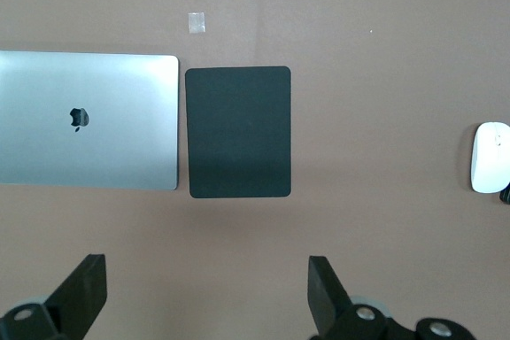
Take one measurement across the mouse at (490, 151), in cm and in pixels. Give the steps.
Real span ≈ 11.0 cm
Endpoints: (490, 122), (490, 192)
Span in the image = 192 − 122 = 70 px
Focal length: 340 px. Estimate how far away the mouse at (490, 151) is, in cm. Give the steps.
Distance from the camera = focal length × real span ÷ span in the image = 340 × 11.0 ÷ 70 = 53.4 cm
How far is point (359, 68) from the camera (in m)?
0.525
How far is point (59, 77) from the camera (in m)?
0.529
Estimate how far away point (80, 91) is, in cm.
53.1
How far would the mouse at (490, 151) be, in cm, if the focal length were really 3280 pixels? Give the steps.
Distance from the camera = focal length × real span ÷ span in the image = 3280 × 11.0 ÷ 70 = 515.4 cm
